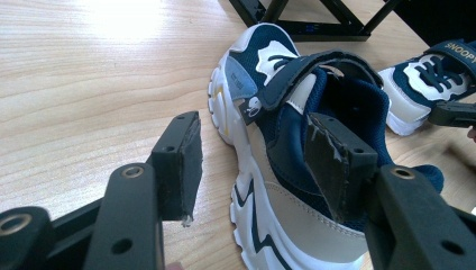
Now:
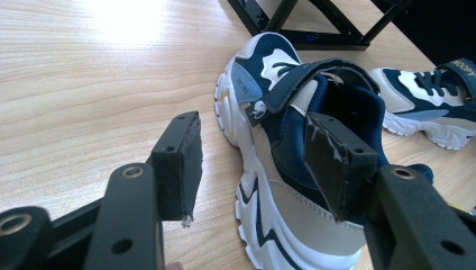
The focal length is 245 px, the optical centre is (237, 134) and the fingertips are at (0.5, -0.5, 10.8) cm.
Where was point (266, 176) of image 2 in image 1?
[262, 177]
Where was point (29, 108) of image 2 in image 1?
[7, 109]
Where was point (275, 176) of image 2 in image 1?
[271, 178]
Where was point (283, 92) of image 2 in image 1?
[279, 87]
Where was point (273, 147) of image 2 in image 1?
[268, 147]
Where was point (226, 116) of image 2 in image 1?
[220, 113]
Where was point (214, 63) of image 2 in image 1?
[208, 57]
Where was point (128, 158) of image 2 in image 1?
[115, 160]
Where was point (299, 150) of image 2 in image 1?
[296, 150]
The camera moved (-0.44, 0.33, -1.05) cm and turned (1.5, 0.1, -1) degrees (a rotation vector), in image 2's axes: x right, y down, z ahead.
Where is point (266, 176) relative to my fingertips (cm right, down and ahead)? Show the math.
In image 1: (262, 177)
Lens distortion: small
Without the rotation = (262, 177) rotated by (-1.5, -0.1, 1) degrees = (261, 184)
Parallax in y = 184 - 176 = 8 px, too small to triangulate
Depth ~ 15.3 cm
Right of the camera = (x - centre x) * depth / focal length = (266 - 237) * 15.3 / 245 = 1.8 cm
Down from the camera = (y - centre y) * depth / focal length = (176 - 134) * 15.3 / 245 = 2.6 cm
Offset = (right, down, depth) - fingertips = (1.8, 2.6, 15.3) - (0.5, -0.5, 10.8) = (1.3, 3.1, 4.5) cm
Between the fingers? no
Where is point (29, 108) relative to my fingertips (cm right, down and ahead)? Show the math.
In image 1: (7, 109)
Lens distortion: small
Without the rotation = (7, 109) rotated by (-1.5, -0.1, 1) degrees = (7, 111)
Parallax in x = 7 - 29 = -22 px
Pixels from centre = 7 - 237 = -230 px
Depth = (focal length * move right - pixels from centre * move ahead) / parallax = (245 * (-0.44) - (-230) * (-1.05)) / (-22) = (-107.8 - 241.5) / (-22) = -349.3 / (-22) = 15.9 cm
Right of the camera ~ -13.7 cm
Down from the camera ~ -1.7 cm
Offset = (right, down, depth) - fingertips = (-13.7, -1.7, 15.9) - (0.5, -0.5, 10.8) = (-14.2, -1.2, 5.1) cm
Between the fingers? no
